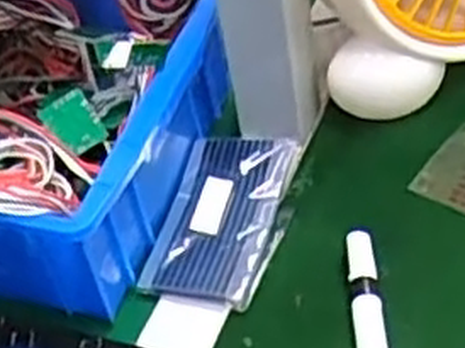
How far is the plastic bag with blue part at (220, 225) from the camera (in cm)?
53.8
